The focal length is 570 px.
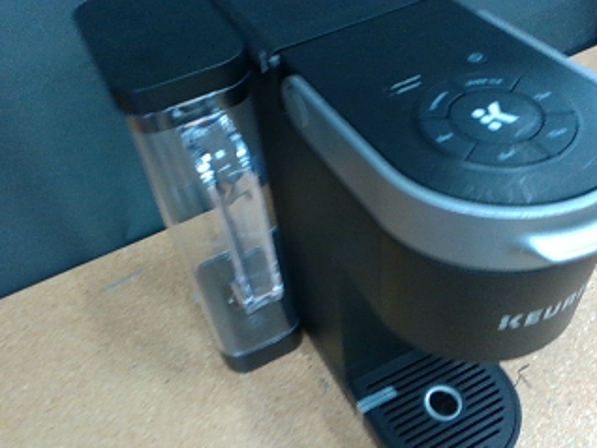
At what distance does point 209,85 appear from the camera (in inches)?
12.04

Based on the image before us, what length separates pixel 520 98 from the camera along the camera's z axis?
0.255 metres

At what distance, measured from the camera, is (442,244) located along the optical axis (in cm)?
23.3

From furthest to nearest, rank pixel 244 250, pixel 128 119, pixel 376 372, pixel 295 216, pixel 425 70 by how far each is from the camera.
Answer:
pixel 376 372
pixel 295 216
pixel 244 250
pixel 128 119
pixel 425 70

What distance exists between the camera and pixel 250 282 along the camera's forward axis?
0.366 metres

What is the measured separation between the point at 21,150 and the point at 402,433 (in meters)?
0.413

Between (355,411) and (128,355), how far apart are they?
21.8 centimetres

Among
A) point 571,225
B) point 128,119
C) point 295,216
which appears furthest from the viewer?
point 295,216

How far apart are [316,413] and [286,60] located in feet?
1.009

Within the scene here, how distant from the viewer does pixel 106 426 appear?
19.51 inches

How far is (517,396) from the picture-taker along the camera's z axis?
446 millimetres

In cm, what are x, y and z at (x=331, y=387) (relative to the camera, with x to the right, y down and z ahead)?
(2.9, 14.2, 49.9)

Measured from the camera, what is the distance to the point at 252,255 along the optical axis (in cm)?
34.8

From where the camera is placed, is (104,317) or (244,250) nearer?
(244,250)

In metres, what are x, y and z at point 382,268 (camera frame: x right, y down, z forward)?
(0.041, 0.022, 0.282)

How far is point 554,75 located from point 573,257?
9.7cm

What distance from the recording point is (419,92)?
26.6 centimetres

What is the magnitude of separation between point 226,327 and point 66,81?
0.856ft

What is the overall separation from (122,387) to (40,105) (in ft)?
0.856

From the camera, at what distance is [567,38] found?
817 millimetres

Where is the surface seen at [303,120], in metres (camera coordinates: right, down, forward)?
(0.002, -0.053, 0.294)

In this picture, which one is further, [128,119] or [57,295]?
[57,295]

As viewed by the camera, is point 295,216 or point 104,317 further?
point 104,317
